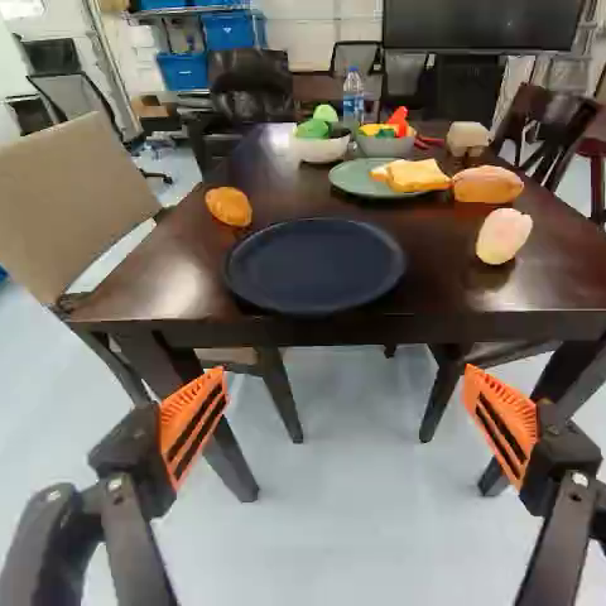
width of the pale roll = 6 centimeters
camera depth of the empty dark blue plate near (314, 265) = 42 centimeters
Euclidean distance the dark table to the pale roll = 14 centimeters
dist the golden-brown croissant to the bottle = 56 centimeters
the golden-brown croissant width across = 8 centimeters
